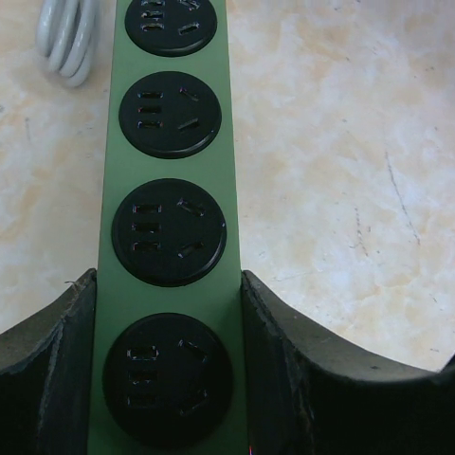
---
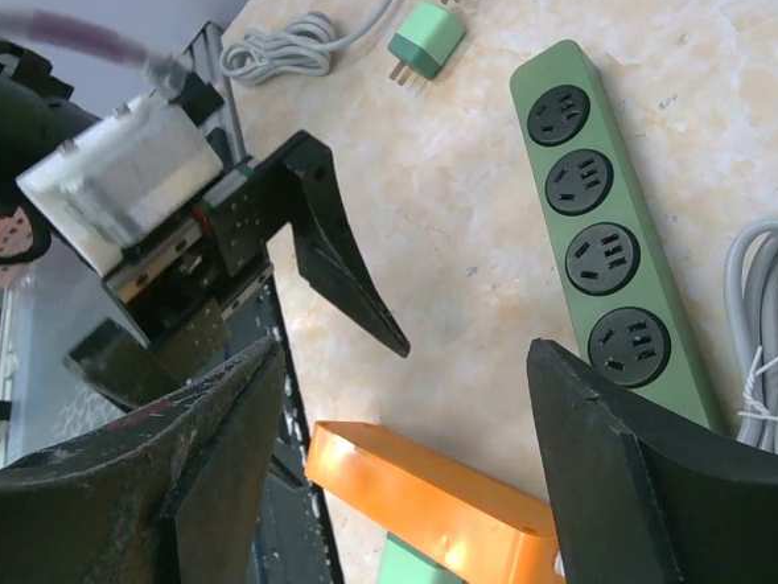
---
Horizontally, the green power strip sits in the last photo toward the right.
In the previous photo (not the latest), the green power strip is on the left.
